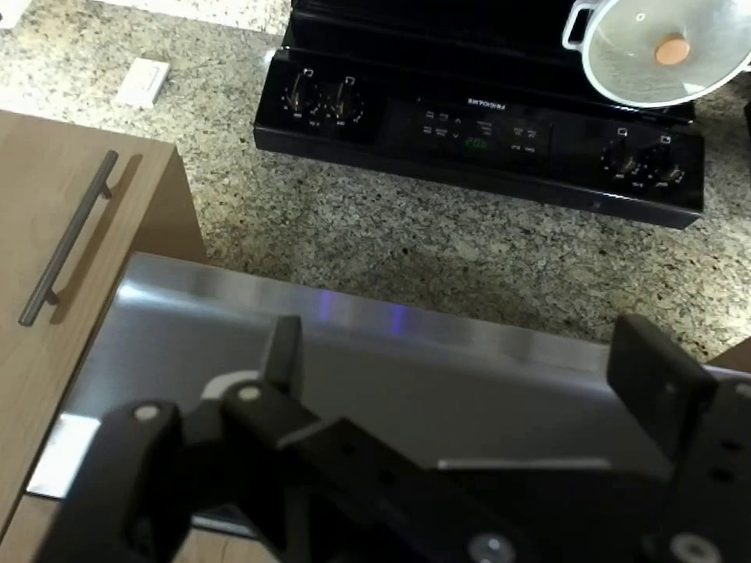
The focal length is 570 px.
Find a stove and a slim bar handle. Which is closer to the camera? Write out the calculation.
Stove: pixel (428, 91), depth ≈ 102.7 cm
Slim bar handle: pixel (41, 295), depth ≈ 52.1 cm
Compare the depths: 52.1 < 102.7
Answer: slim bar handle
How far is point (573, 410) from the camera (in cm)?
39.3
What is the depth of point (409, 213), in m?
1.02
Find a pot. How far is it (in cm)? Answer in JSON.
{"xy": [664, 49], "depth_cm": 85.9}
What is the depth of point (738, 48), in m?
0.85
